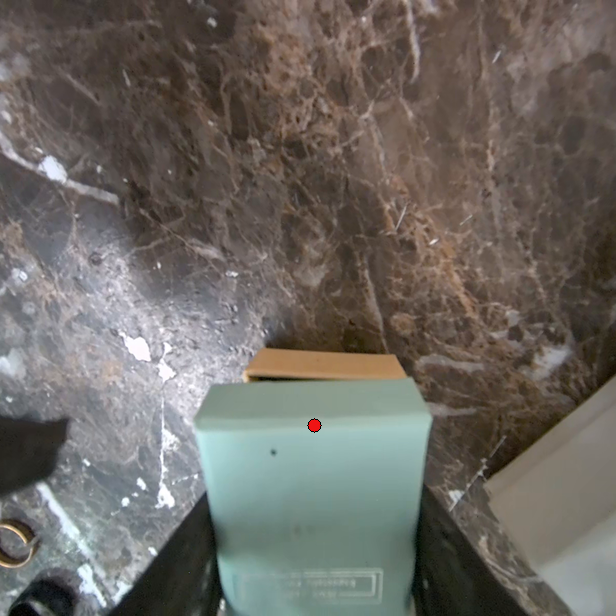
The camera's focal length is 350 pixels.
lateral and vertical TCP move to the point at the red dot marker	0 cm to the left, then 4 cm up
